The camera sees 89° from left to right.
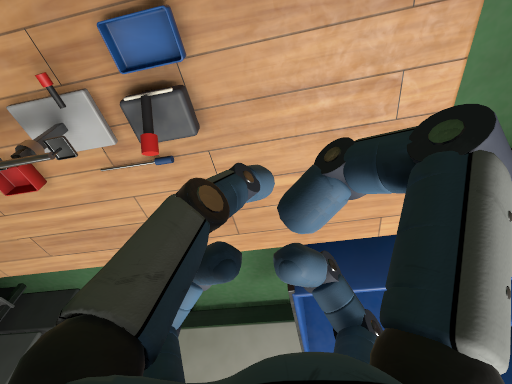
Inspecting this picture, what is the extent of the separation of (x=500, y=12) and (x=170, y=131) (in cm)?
163.0

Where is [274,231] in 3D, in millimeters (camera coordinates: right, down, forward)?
(68, 144, 944)

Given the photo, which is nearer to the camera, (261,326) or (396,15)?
(396,15)

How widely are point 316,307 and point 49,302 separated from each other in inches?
110.71

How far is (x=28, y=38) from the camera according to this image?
564 mm

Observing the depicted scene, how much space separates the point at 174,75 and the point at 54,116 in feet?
1.09

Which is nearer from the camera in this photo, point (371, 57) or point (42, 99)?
point (371, 57)

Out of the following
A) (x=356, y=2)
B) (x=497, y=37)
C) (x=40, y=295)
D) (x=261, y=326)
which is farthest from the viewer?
(x=40, y=295)

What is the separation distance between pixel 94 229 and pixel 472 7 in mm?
1228

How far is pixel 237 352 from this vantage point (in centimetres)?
245.0

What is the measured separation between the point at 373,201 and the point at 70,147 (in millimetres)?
839

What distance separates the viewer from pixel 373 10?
1.704ft

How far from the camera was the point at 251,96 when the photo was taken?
63.4 cm

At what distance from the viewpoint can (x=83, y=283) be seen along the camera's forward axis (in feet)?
9.23

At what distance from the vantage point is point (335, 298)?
0.394 ft

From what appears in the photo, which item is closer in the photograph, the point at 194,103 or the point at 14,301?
the point at 194,103

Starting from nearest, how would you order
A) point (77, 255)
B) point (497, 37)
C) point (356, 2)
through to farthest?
point (356, 2) → point (77, 255) → point (497, 37)

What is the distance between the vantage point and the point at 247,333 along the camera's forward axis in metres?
2.56

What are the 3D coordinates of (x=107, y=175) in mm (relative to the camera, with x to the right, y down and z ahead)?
(-458, -51, 797)

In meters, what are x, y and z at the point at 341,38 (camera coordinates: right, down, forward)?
(0.182, -0.327, 0.551)

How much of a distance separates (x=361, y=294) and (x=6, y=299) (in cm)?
349.9

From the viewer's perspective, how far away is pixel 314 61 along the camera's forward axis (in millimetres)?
581

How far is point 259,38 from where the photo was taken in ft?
1.82
